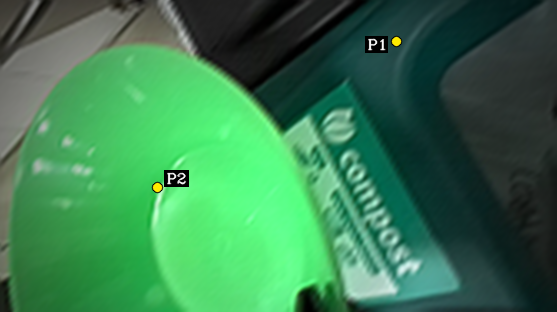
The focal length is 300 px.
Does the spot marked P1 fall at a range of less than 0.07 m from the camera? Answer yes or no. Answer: No.
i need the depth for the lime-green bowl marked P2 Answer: I'd estimate 0.184 m.
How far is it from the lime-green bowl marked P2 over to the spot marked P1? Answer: Around 0.151 m, point to point.
